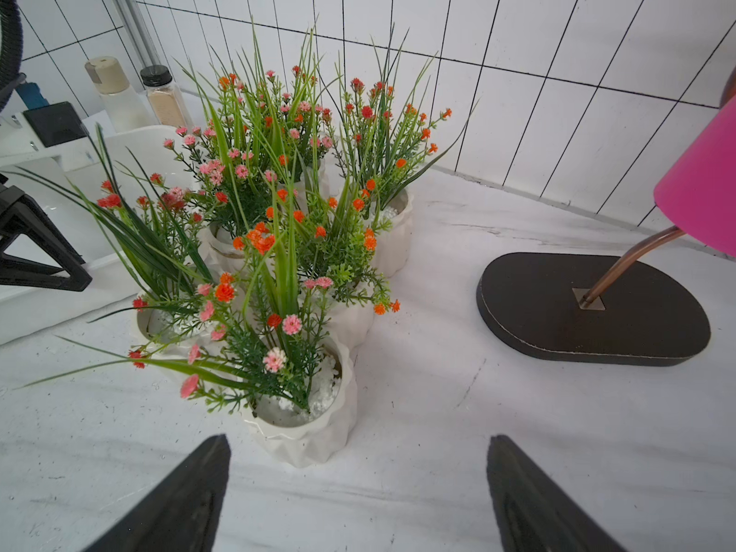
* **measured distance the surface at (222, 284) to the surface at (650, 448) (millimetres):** 350
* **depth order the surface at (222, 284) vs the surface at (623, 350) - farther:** surface at (623, 350)
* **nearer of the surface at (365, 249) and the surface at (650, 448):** surface at (365, 249)
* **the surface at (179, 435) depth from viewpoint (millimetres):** 261
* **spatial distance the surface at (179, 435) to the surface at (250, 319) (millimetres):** 161
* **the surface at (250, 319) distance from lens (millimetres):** 181
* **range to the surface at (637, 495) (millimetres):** 244
